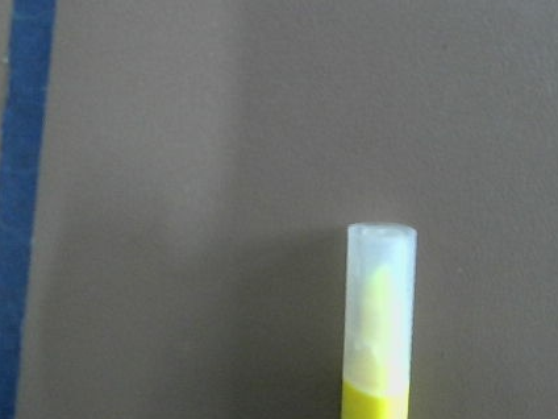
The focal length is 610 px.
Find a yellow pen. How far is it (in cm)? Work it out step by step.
Position in the image: (380, 248)
Edge pixels: (345, 337), (411, 339)
Size in the image = √((411 - 345)² + (339 - 337)²) = 66 px
Actual size ≈ 1.6 cm
Distance = focal length · actual size / size in the image = 610 · 1.6 / 66 = 14.8 cm
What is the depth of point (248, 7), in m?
0.144
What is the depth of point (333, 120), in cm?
14.6
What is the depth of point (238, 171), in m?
0.147
